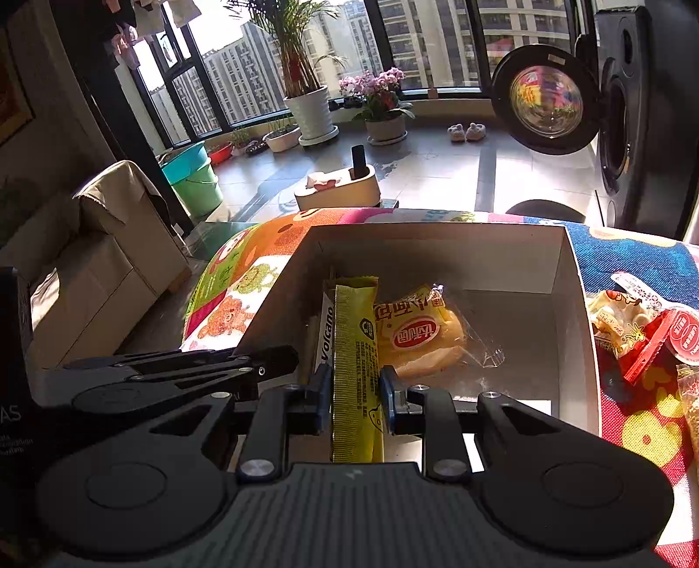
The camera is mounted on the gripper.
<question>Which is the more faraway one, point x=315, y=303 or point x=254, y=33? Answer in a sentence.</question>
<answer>Point x=254, y=33 sits farther back.</answer>
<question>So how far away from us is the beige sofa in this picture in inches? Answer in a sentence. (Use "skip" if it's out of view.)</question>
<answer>The camera is 38.9 inches from the beige sofa.</answer>
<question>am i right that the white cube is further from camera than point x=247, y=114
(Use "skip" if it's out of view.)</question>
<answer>skip</answer>
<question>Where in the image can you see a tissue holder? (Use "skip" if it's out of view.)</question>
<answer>x=339, y=188</answer>
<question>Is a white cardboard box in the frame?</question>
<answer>Yes</answer>
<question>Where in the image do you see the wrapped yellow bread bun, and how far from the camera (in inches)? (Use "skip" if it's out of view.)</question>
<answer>x=422, y=339, 7.7 inches</answer>
